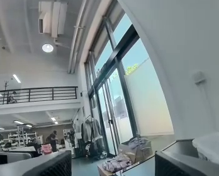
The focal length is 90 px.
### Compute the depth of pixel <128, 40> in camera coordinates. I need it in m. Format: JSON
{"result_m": 1.82}

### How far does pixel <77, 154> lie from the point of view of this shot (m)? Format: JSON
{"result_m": 3.41}

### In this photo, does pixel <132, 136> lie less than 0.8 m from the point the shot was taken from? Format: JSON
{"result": false}

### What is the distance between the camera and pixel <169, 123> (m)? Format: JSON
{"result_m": 1.11}

